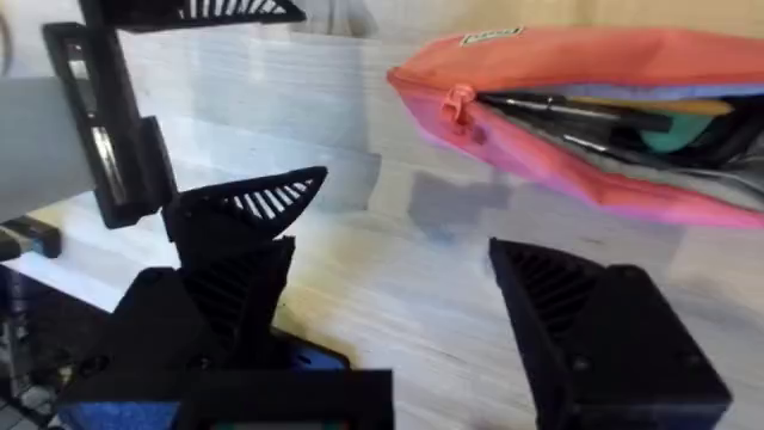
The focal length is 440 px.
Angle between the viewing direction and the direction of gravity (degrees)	28
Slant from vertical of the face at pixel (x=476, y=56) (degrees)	26
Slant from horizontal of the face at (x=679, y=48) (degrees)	27
